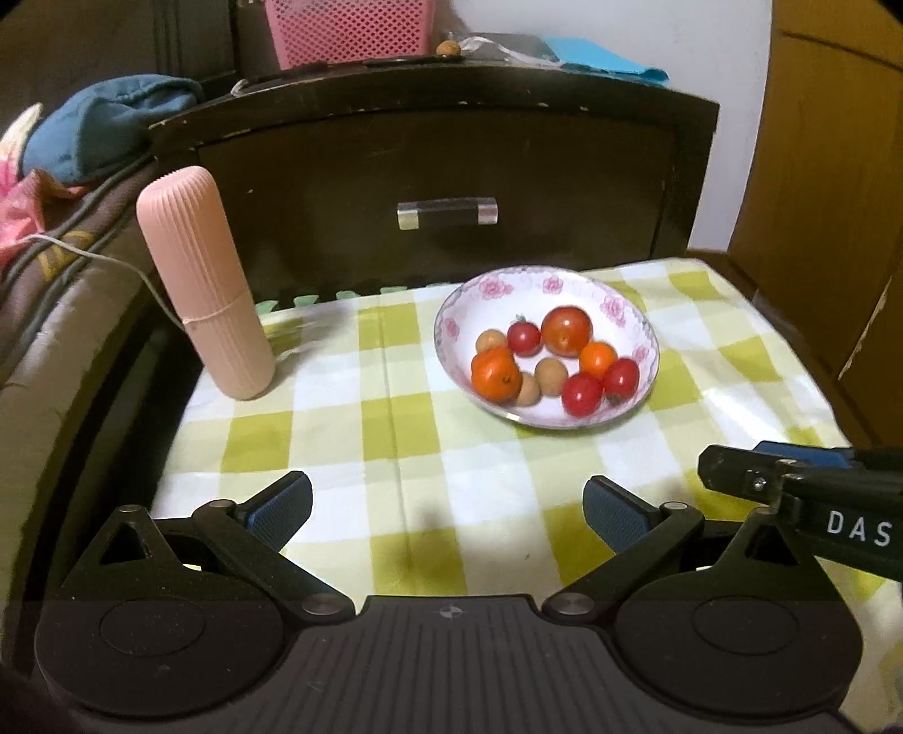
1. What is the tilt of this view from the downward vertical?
44°
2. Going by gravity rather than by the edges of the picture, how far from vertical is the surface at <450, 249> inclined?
3°
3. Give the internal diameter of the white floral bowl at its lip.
17.5 centimeters
